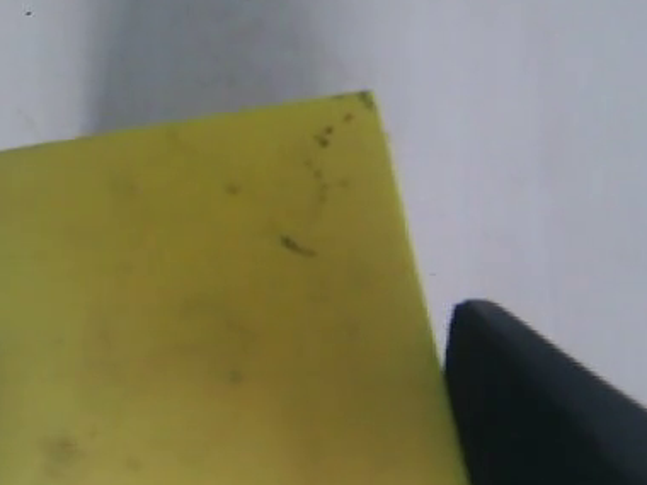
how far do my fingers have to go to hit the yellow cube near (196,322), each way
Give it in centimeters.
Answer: 0.3 centimeters left, 1.2 centimeters up and 0.6 centimeters back.
